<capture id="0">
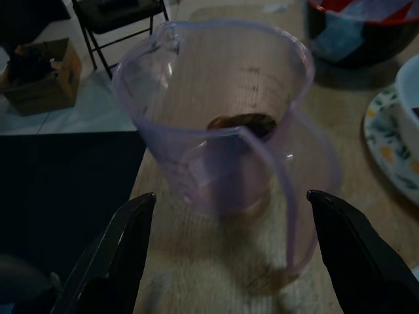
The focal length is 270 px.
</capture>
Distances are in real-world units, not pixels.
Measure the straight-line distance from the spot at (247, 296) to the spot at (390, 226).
~11.1 cm.

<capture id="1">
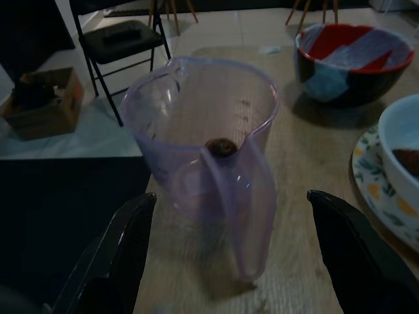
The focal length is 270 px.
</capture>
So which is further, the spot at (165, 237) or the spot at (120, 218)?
The spot at (165, 237).

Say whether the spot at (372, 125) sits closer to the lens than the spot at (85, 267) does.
No.

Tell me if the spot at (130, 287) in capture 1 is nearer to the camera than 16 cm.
Yes.

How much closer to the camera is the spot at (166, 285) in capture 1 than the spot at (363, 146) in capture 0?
3.4 cm.

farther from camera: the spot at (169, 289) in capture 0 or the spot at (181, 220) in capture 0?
The spot at (181, 220) in capture 0.

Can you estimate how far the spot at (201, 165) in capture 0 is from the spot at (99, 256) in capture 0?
~10.2 cm.

